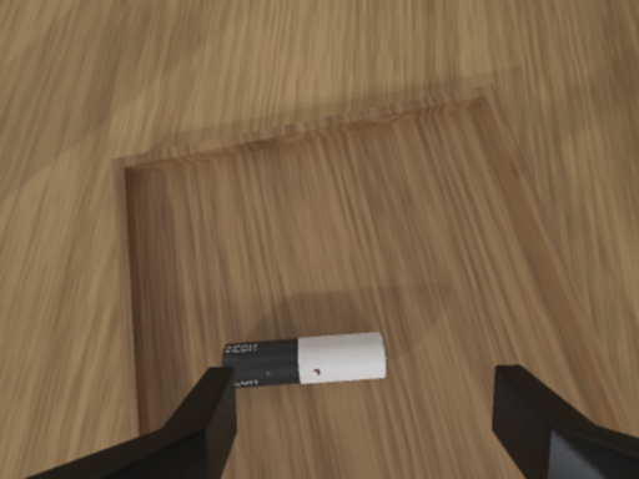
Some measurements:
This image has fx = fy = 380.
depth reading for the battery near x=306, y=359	152 mm
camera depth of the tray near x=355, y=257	182 mm
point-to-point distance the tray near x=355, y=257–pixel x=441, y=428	81 mm
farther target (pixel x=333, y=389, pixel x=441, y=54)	pixel x=441, y=54
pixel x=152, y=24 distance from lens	233 mm
